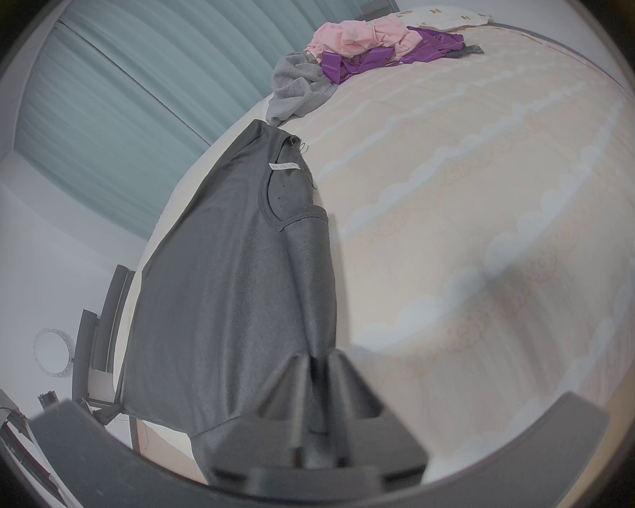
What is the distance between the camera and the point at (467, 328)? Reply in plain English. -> Roughly 0.068m from the viewpoint.
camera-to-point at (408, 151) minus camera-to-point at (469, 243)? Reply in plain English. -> 0.048m farther.
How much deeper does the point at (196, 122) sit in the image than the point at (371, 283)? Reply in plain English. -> By about 0.965m.
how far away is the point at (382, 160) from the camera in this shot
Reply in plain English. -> 0.141m or so.
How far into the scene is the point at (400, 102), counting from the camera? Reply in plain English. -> It's about 0.167m away.
